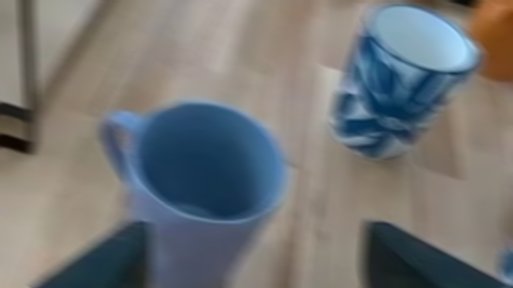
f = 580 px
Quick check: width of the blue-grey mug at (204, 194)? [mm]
93

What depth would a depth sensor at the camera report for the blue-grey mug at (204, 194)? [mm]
392

